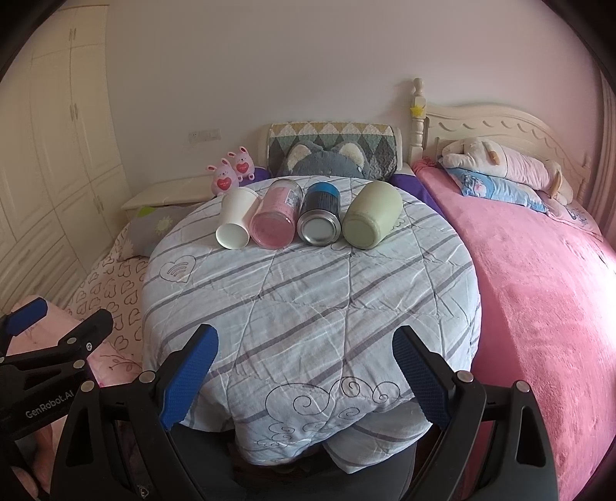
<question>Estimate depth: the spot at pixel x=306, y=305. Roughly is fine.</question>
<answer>11 inches</answer>
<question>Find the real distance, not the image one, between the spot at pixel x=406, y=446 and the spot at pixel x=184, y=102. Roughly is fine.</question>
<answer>74 inches</answer>
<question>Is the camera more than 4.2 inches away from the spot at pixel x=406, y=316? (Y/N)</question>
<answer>Y</answer>
